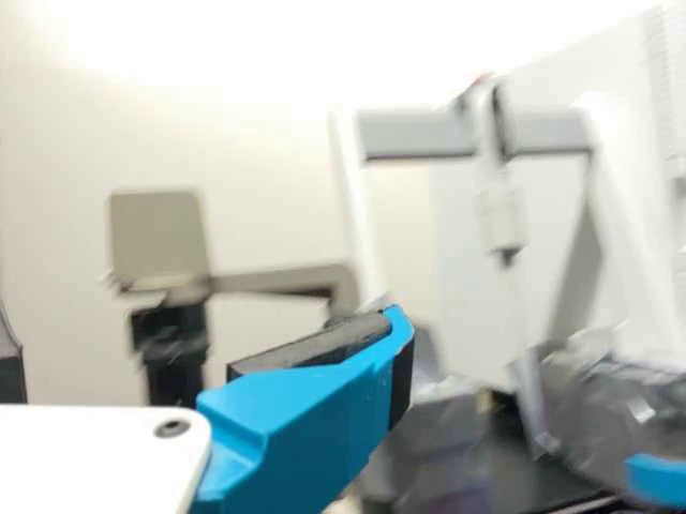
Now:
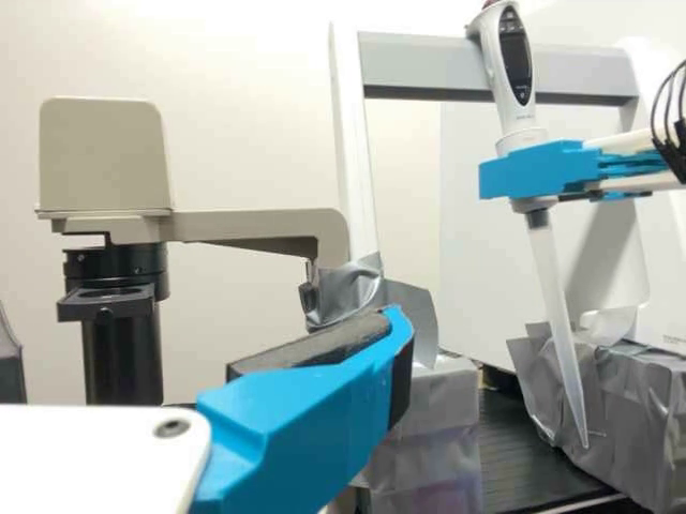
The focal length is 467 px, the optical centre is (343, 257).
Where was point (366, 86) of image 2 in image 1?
[365, 155]
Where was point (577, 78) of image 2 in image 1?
[543, 136]
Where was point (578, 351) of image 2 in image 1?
[565, 371]
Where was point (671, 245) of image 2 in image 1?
[636, 273]
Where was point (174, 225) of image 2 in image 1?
[213, 286]
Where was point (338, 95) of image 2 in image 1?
[342, 165]
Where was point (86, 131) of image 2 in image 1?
[145, 215]
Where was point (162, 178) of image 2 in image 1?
[206, 248]
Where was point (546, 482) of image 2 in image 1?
[547, 491]
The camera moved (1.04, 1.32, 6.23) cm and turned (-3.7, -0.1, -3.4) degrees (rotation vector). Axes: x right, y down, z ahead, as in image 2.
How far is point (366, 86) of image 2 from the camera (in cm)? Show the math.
In image 1: (365, 155)
Lens distortion: small
With the camera's turn undone = (365, 155) rotated by (3.7, 0.1, 3.4) degrees = (373, 124)
Shift in y = 124 - 86 = 38 px
Pixels from centre = 124 - 257 = -133 px
Depth = (focal length × move down - pixels from centre × move ahead) / shift = (467 × 1.32 - (-133) × 6.23) / 38 = (616.44 - (-828.59)) / 38 = 1445.03 / 38 = 38.0 cm
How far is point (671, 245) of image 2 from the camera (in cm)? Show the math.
In image 1: (636, 273)
Lens distortion: small
With the camera's turn undone = (636, 273) rotated by (3.7, 0.1, 3.4) degrees = (636, 260)
Shift in x = 636 - 671 = -35 px
Pixels from centre = 636 - 343 = 293 px
Depth = (focal length × move right - pixels from centre × move ahead) / shift = (467 × 1.04 - 293 × 6.23) / (-35) = (485.68 - 1825.39) / (-35) = -1339.71 / (-35) = 38.3 cm
